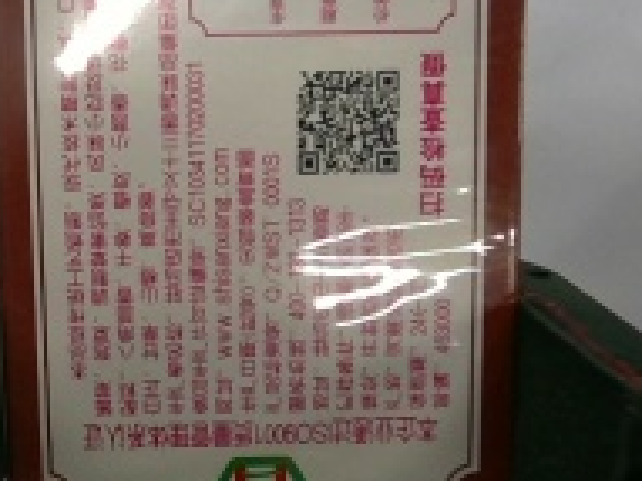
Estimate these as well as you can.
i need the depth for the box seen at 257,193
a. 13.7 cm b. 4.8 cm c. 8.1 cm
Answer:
c
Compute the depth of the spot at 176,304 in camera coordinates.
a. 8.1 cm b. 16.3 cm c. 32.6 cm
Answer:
a
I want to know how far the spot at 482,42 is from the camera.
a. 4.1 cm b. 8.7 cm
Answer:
b
